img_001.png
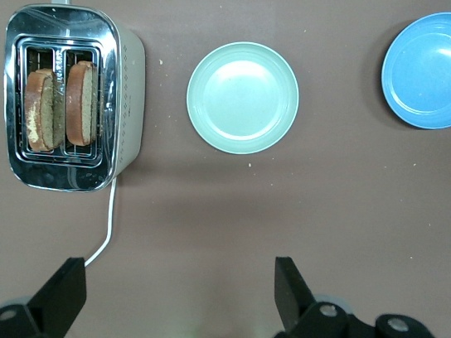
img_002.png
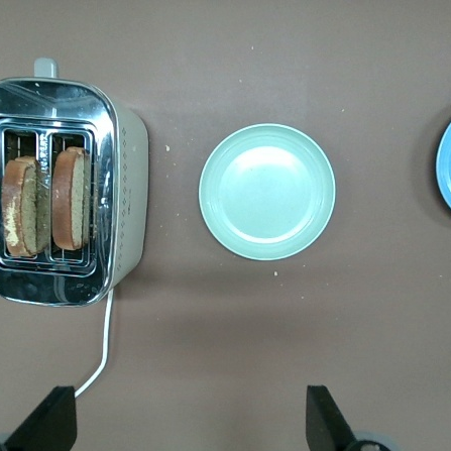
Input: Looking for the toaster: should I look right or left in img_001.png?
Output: left
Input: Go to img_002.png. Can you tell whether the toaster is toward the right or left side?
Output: left
